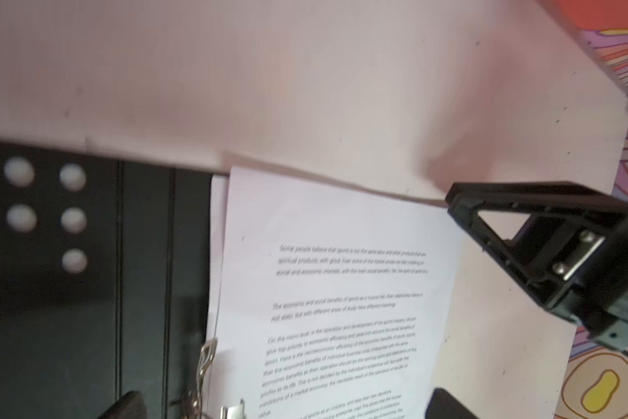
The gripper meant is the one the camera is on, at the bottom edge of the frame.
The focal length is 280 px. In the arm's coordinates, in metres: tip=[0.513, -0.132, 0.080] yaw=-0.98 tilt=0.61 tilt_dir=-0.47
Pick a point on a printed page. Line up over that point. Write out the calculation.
Printed page: at (339, 262)
Going straight down, the gripper lands at: (218, 337)
Gap right in the picture ≈ 0.083 m
Gap up in the picture ≈ 0.026 m
Picture right, in the arm's axes = (cos(yaw), sin(yaw)) = (cos(-0.98), sin(-0.98)) = (0.557, -0.830)
Picture up, in the arm's axes = (-sin(yaw), cos(yaw)) = (0.830, 0.557)
Move = gap right · picture right + gap up · picture up = 0.083 · (0.557, -0.830) + 0.026 · (0.830, 0.557) = (0.068, -0.054) m
Goal = tip + move = (0.513, -0.132) + (0.068, -0.054) = (0.581, -0.186) m
Length of the move = √(0.068² + (-0.054)²) = 0.087 m
Lined up before the move (within 0.02 m)? 0.087 ≥ 0.02, so no
